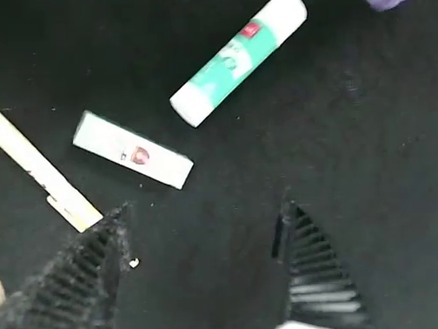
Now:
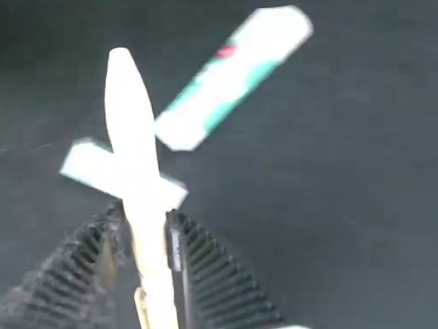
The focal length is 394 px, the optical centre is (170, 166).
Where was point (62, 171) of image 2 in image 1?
[73, 142]
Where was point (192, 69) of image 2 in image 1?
[208, 47]
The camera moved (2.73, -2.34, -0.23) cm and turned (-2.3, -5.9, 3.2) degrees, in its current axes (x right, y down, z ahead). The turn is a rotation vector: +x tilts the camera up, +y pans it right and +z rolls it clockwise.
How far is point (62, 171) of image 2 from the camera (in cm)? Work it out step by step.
Same point in image 1: (73, 142)
Lens distortion: small
Without the rotation = (73, 142) rotated by (2.3, 5.9, -3.2) degrees = (113, 131)
Parallax in x = 113 − 62 = 51 px
Pixels from centre = 113 − 170 = -57 px
Depth = (focal length × move right − pixels from centre × move ahead) ÷ parallax = (394 × 2.73 − (-57) × (-0.23)) ÷ 51 = (1075.62 − 13.11) ÷ 51 = 1062.51 ÷ 51 = 20.8 cm
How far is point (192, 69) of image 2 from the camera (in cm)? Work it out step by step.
Same point in image 1: (208, 47)
Lens distortion: small
Without the rotation = (208, 47) rotated by (2.3, 5.9, -3.2) degrees = (243, 24)
Parallax in x = 243 − 192 = 51 px
Pixels from centre = 243 − 170 = 73 px
Depth = (focal length × move right − pixels from centre × move ahead) ÷ parallax = (394 × 2.73 − 73 × (-0.23)) ÷ 51 = (1075.62 − (-16.79)) ÷ 51 = 1092.41 ÷ 51 = 21.4 cm
